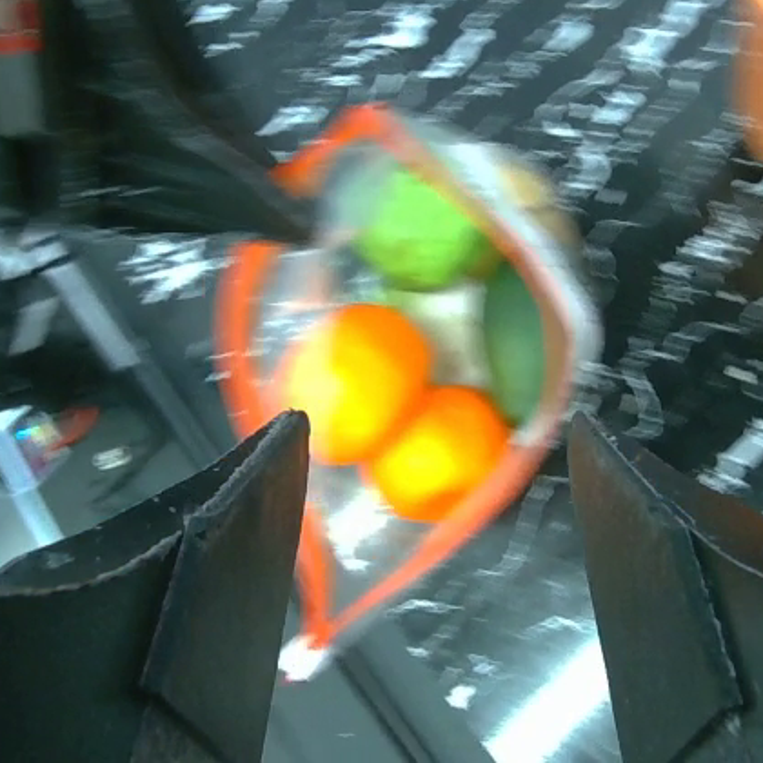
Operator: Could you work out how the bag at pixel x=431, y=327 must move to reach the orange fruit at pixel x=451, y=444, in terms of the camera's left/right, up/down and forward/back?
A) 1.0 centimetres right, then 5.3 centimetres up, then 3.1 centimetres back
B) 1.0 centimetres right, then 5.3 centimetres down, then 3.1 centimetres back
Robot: B
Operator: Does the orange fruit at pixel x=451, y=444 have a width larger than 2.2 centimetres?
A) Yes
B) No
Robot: A
